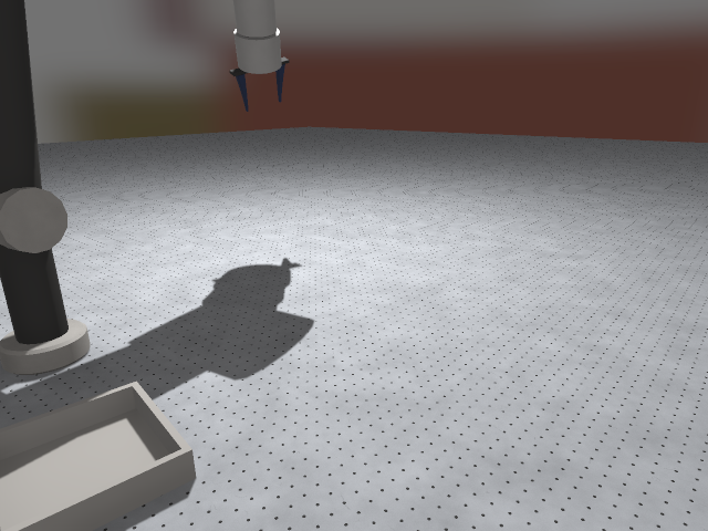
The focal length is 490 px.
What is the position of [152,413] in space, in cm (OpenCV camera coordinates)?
(-20.8, 15.2, 50.3)

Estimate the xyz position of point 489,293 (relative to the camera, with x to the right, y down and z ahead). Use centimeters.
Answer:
(24.5, 5.1, 88.3)

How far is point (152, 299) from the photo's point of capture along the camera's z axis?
34.24 inches

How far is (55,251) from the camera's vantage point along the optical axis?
3.774 feet

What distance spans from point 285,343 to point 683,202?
1.54 meters

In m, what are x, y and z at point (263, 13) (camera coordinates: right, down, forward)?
(-0.154, -0.430, 0.833)

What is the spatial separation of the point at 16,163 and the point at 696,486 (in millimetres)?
791

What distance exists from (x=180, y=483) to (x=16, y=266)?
0.36 metres

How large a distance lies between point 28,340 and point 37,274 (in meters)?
0.09

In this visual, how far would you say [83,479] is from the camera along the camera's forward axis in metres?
0.45

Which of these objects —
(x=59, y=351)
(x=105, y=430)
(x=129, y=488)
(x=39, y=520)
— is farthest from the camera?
(x=59, y=351)

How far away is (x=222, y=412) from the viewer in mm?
553

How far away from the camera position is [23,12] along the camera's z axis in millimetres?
566

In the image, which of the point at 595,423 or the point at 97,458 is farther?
the point at 595,423

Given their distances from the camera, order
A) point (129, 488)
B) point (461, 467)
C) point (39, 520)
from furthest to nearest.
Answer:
point (461, 467) > point (129, 488) > point (39, 520)

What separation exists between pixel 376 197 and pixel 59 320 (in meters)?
1.25

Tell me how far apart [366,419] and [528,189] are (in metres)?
1.57

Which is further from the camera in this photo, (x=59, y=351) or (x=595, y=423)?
(x=59, y=351)

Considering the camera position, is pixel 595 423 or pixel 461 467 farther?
pixel 595 423

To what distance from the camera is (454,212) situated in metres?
1.51

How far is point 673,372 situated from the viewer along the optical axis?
0.63m

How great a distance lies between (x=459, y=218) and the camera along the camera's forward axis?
4.728 ft

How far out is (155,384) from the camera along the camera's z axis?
60.8 cm
